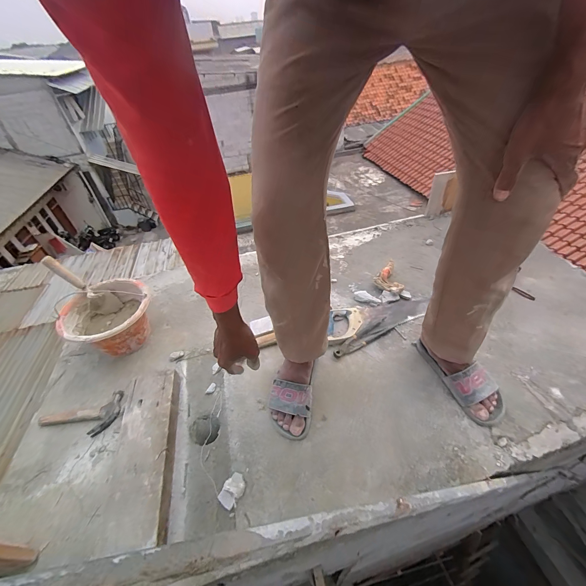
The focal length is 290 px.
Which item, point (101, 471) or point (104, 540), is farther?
point (101, 471)

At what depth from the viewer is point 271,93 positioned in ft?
1.34

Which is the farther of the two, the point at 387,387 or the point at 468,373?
the point at 387,387

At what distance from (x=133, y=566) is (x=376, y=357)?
774 mm

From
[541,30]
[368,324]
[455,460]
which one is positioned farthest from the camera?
[368,324]

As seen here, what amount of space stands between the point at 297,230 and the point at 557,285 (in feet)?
3.45

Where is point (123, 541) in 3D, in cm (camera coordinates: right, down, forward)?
(-32.2, 47.4, 54.5)

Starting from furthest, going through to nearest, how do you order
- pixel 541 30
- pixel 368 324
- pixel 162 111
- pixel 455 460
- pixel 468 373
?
pixel 368 324, pixel 468 373, pixel 455 460, pixel 541 30, pixel 162 111

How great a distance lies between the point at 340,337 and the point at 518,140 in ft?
2.08

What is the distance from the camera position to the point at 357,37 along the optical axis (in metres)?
0.39

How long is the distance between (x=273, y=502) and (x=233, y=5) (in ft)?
3.40

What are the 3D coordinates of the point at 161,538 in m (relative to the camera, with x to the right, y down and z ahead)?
(-0.260, 0.486, 0.567)

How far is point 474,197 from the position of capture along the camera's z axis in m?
0.49

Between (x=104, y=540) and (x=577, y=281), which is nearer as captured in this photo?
(x=104, y=540)

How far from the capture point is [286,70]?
0.40 metres

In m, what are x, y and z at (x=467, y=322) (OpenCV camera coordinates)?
(0.385, 0.064, 0.631)

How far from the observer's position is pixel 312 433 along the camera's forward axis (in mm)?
720

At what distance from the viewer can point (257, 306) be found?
1.06m

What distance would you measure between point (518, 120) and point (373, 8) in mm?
241

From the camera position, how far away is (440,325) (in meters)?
0.69

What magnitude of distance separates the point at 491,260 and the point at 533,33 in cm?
31.0

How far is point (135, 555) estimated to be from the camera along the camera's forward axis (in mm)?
183

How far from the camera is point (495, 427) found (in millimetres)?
689
